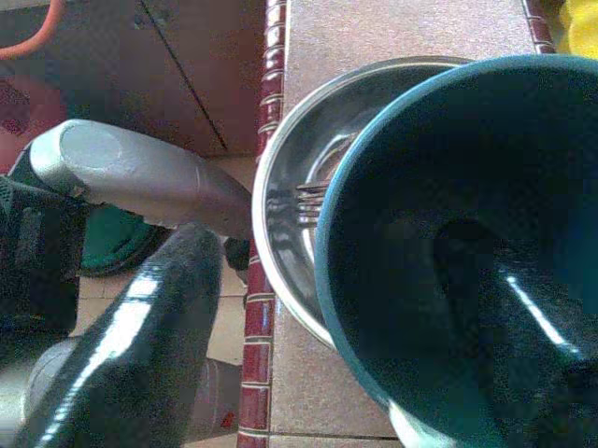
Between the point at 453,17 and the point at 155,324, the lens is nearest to the point at 155,324.
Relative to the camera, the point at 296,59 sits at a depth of 0.230 meters.
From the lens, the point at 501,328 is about 0.068 meters away.
